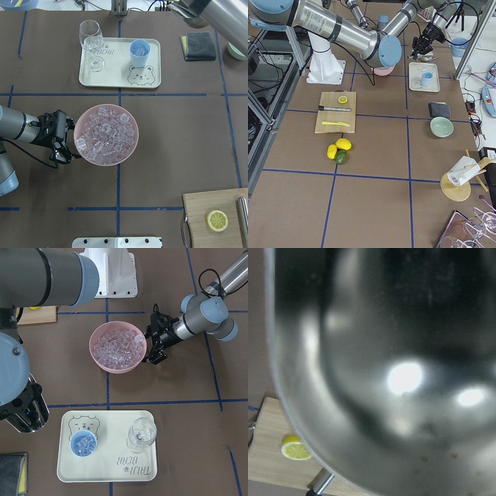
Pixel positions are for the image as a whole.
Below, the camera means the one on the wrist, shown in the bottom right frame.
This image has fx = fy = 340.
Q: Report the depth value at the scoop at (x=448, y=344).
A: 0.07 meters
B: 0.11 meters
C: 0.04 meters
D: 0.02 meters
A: B
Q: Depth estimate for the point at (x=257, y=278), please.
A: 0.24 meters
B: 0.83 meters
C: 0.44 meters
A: C
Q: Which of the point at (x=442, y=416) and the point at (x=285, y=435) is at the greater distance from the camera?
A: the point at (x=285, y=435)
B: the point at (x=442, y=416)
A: A
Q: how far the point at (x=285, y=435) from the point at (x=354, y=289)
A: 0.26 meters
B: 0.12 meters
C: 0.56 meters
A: C
